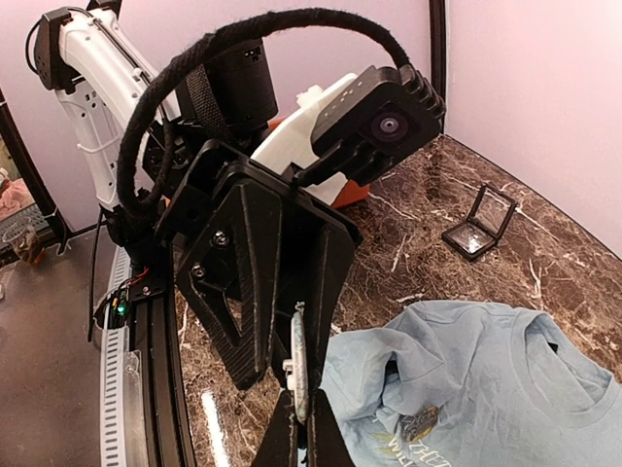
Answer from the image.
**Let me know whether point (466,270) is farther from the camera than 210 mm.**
Yes.

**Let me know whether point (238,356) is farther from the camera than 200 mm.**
No.

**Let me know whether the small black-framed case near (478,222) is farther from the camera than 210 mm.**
Yes.

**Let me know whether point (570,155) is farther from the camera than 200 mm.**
Yes.

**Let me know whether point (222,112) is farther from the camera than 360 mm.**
No.

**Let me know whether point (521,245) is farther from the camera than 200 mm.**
Yes.

